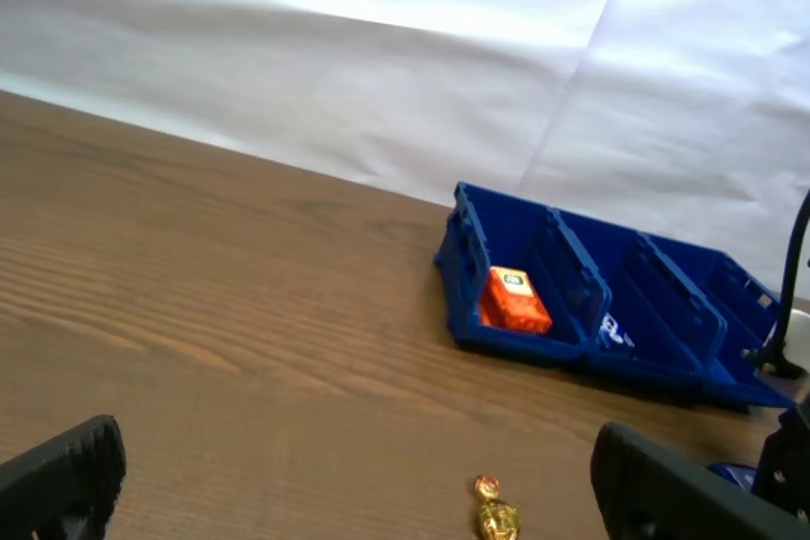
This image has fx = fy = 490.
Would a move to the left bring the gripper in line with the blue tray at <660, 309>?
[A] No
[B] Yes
[A]

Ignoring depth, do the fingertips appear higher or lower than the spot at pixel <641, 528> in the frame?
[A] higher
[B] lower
[A]

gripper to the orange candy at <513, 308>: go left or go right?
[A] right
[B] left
[A]

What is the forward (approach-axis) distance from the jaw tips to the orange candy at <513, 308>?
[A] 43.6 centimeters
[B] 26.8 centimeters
[B]

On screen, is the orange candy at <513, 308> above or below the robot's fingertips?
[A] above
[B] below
[A]

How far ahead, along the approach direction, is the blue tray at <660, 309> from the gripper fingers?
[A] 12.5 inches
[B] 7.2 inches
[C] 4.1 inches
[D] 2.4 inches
[A]

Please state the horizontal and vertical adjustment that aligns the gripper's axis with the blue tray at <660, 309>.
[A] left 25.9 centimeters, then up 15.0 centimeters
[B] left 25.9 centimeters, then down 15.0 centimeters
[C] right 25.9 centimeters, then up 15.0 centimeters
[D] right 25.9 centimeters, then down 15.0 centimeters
[D]

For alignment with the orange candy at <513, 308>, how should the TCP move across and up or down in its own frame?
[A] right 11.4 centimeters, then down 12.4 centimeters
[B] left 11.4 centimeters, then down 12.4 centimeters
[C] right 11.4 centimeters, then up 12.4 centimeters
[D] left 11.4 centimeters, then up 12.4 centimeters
[A]

